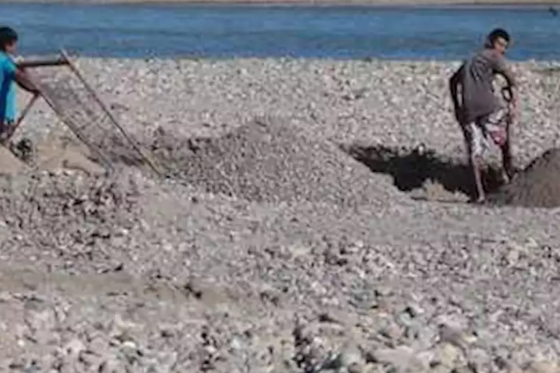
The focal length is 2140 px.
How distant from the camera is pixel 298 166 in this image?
54.4 feet

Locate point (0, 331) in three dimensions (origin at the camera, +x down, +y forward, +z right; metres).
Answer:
(0.66, 9.71, -1.27)

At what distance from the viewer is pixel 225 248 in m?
13.7

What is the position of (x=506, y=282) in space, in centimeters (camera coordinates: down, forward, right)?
(57, 1273, 135)

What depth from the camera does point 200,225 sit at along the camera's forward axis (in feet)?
47.1

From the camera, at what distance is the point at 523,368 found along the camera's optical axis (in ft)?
29.7

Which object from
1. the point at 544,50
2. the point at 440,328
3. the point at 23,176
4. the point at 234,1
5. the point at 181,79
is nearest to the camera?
the point at 440,328

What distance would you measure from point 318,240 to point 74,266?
67.7 inches

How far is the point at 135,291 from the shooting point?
38.3 ft

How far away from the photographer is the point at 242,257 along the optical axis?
44.1 feet

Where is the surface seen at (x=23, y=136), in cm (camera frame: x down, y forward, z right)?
(-45, 1925, -231)

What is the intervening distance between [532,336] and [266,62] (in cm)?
1732

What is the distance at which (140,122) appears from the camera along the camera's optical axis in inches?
843

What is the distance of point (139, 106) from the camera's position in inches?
905

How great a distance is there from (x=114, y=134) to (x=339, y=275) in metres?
6.08

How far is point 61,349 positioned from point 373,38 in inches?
1161

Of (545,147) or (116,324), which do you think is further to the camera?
(545,147)

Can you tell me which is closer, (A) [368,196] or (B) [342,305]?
(B) [342,305]

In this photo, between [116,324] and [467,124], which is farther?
[467,124]

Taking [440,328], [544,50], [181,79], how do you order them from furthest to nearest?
1. [544,50]
2. [181,79]
3. [440,328]

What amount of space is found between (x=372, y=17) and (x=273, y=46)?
11178 millimetres

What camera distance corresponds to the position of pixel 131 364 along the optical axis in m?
9.30

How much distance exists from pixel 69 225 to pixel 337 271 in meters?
2.11
